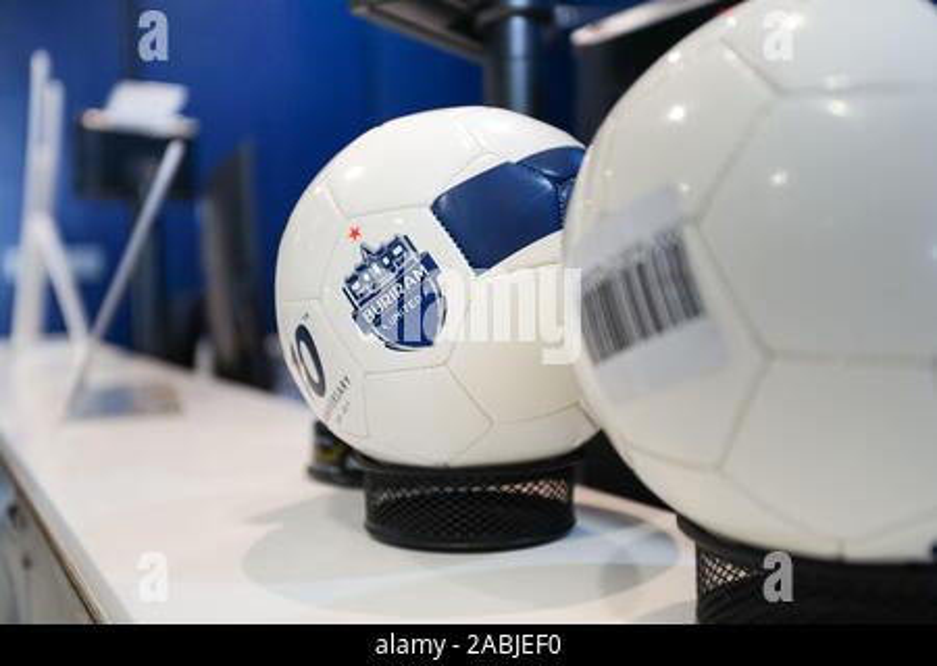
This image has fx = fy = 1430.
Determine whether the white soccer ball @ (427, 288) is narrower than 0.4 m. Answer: yes
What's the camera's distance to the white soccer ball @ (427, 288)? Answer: 0.81 m
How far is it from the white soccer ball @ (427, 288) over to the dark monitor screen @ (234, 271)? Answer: 1.00 m
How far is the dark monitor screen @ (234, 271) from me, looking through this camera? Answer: 1.77 m
